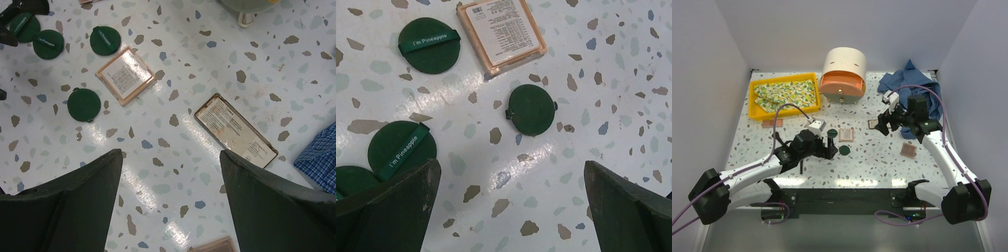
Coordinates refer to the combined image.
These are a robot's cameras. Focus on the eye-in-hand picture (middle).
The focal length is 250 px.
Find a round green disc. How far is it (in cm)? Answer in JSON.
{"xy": [532, 110], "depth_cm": 25.4}
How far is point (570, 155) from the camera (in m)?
0.273
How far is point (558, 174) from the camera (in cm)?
26.5
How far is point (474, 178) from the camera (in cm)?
23.1
